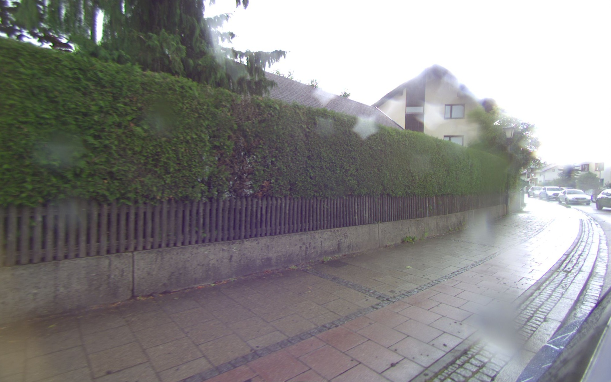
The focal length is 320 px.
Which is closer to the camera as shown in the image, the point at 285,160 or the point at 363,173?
the point at 285,160

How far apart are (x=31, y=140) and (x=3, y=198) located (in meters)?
0.56

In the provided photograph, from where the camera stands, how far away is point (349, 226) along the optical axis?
237 inches

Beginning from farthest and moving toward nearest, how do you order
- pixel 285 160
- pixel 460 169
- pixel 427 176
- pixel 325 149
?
pixel 460 169 → pixel 427 176 → pixel 325 149 → pixel 285 160

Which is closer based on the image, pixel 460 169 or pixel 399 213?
pixel 399 213

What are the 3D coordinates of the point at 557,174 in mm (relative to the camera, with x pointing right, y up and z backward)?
(58376, 2888, -72055)

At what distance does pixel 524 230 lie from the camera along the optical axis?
9.71 m

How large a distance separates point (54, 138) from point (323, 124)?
379 centimetres

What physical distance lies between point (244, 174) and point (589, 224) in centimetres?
1414

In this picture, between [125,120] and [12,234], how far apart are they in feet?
4.93

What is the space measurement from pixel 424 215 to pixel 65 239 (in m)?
7.51

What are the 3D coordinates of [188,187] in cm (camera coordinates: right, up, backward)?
(-140, -1, -390)

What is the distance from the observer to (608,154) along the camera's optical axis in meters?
52.2

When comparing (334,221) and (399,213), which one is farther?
(399,213)

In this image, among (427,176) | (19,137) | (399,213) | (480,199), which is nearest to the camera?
(19,137)

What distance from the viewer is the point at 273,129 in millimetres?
4746

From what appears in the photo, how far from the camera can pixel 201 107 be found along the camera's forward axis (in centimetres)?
395

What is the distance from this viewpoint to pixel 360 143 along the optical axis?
20.2 feet

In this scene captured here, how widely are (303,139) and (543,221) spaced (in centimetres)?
1239

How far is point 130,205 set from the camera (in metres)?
3.55

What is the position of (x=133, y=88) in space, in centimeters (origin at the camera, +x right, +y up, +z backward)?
(-184, 104, -347)

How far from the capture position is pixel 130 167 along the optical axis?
3.45 m

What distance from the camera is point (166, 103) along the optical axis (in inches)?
145
